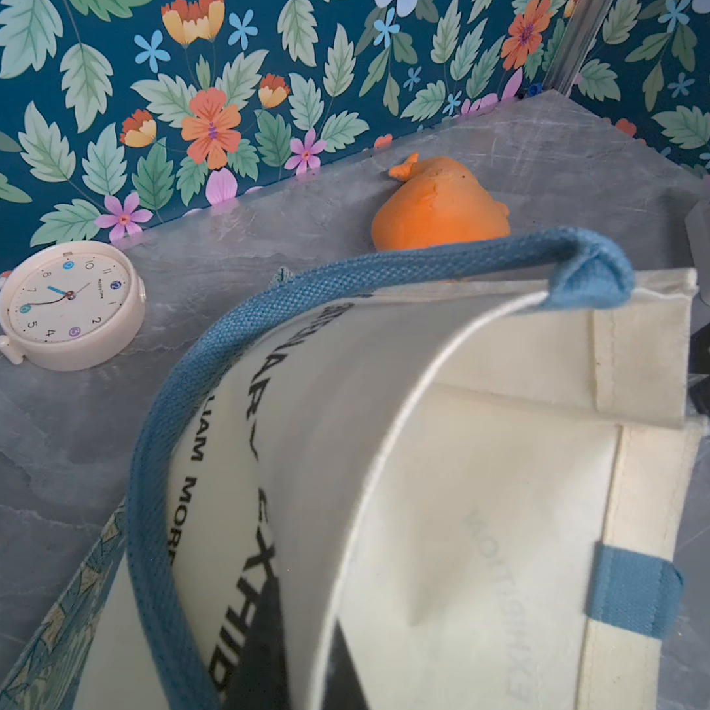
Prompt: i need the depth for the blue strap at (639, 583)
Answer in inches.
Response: Looks like 7.7 in.

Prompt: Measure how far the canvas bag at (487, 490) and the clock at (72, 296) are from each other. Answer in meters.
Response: Straight line: 0.387 m.

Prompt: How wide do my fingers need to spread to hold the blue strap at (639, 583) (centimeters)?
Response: About 3.8 cm, judging by the image.

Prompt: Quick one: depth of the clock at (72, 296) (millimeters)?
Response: 417 mm from the camera.

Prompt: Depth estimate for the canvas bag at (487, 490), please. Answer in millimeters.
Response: Around 205 mm.

